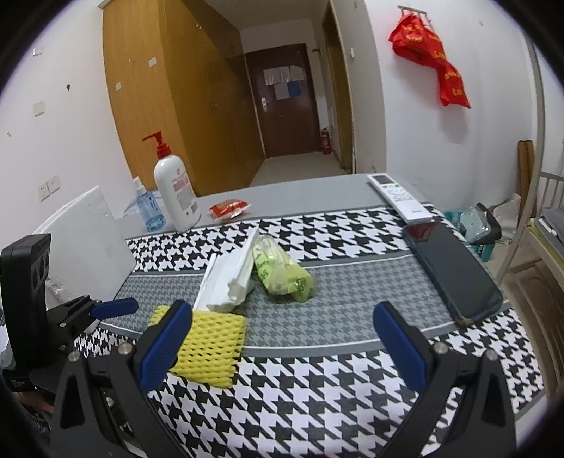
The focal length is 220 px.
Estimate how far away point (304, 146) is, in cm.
359.0
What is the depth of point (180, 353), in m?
0.164
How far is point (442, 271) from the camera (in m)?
0.192
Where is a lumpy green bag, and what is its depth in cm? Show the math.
Pixel: (281, 274)
Edges: (265, 287), (292, 259)
Size in the image = √((292 - 265)² + (287 - 259)²) = 39 px
Physical size ≈ 3.9 cm
Distance = focal length · physical size / size in the image = 220 · 3.9 / 39 = 22.0 cm
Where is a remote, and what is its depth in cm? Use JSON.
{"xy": [412, 212], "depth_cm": 28.4}
